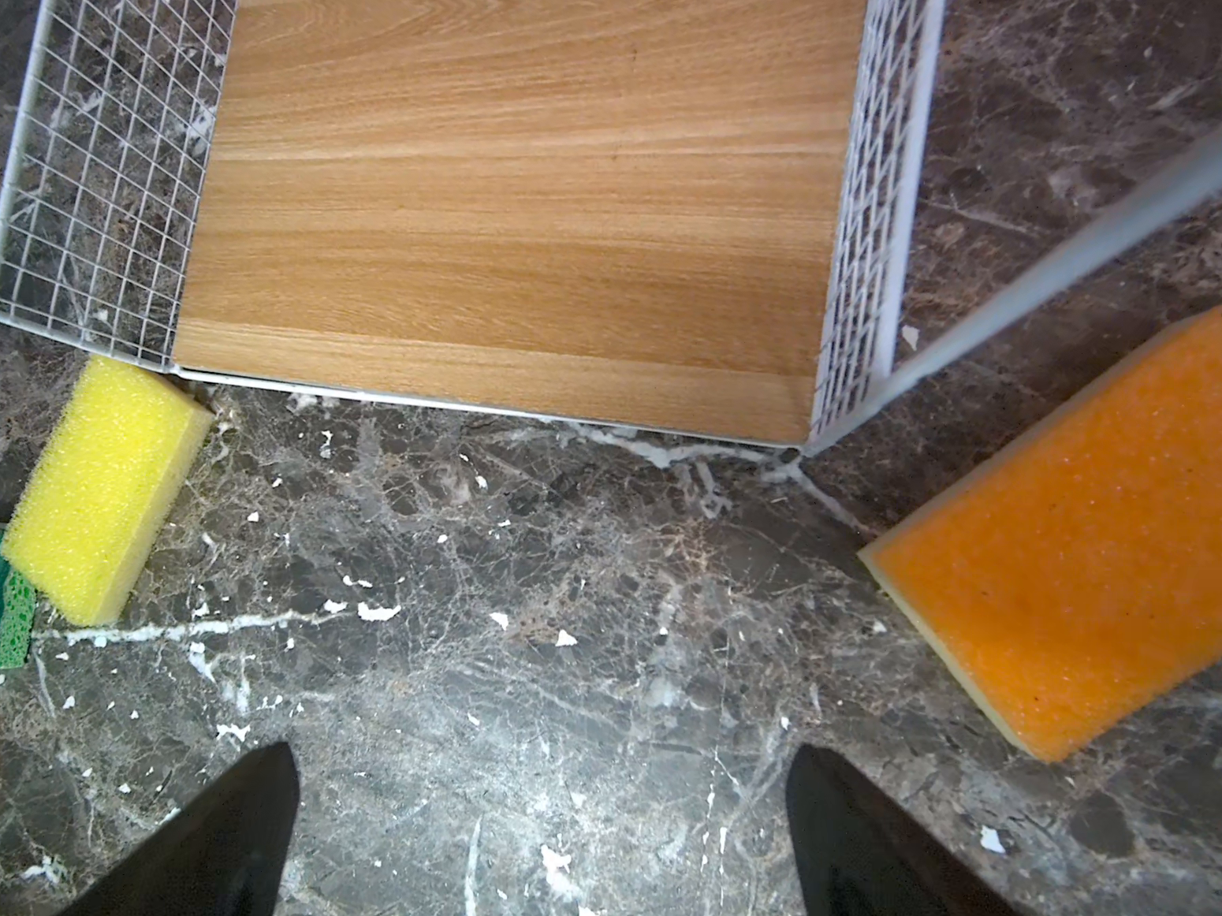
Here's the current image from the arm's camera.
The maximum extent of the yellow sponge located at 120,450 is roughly 0.12 m.
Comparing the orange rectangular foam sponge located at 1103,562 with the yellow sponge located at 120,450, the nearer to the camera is the orange rectangular foam sponge.
